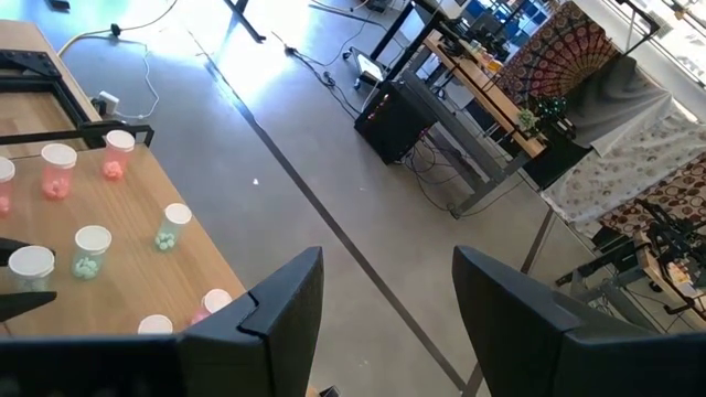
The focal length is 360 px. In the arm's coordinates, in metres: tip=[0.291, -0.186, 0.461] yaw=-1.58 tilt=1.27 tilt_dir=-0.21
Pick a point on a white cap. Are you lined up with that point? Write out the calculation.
White cap: at (30, 263)
Where the gripper would land if lowered vertically: below the picture
Offset right in the picture ≈ -0.150 m
Offset up in the picture ≈ 0.100 m
Picture right, in the arm's axes = (cos(yaw), sin(yaw)) = (cos(-1.58), sin(-1.58)) = (-0.009, -1.000)
Picture up, in the arm's axes = (-sin(yaw), cos(yaw)) = (1.000, -0.009)
Move = offset right · picture right + offset up · picture up = -0.150 · (-0.009, -1.000) + 0.100 · (1.000, -0.009) = (0.101, 0.149) m
New position = tip + move = (0.291, -0.186) + (0.101, 0.149) = (0.392, -0.037) m
Distance to move = √(0.101² + 0.149²) = 0.180 m
Lined up (within 0.02 m)? 0.180 ≥ 0.02, so no
